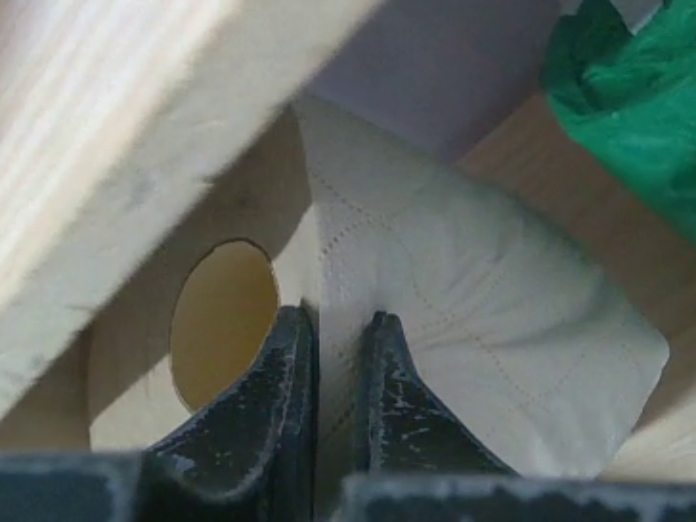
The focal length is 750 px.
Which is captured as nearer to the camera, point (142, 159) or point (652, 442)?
point (142, 159)

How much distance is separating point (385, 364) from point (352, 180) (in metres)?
0.047

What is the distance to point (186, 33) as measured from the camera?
9.8cm

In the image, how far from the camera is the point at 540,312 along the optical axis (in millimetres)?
181

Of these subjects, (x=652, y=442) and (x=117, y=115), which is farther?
(x=652, y=442)

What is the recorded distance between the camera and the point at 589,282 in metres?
0.199

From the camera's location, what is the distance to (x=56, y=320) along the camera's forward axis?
12.9 cm

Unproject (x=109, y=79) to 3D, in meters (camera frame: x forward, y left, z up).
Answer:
(0.122, 0.038, 0.029)

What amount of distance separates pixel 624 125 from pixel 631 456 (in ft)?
0.526

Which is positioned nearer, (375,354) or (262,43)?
(262,43)

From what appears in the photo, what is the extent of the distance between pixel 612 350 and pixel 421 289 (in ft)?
0.231

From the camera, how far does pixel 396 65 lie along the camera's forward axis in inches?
14.29

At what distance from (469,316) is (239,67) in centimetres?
8.8

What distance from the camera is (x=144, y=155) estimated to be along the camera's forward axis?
0.105 metres

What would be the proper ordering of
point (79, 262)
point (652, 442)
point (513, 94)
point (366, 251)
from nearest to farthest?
1. point (79, 262)
2. point (366, 251)
3. point (652, 442)
4. point (513, 94)

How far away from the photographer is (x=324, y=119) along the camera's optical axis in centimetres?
15.6

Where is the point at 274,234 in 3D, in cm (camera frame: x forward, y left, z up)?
(15.1, 1.5, 0.5)

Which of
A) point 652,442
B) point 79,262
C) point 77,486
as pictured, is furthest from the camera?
point 652,442

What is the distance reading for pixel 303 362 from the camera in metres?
0.117

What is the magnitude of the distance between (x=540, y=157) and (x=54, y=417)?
24.0 cm

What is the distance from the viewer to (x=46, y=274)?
121 mm

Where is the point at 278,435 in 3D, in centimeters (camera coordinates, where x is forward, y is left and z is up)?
(8.9, 0.8, -2.0)

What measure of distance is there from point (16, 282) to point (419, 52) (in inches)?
10.68
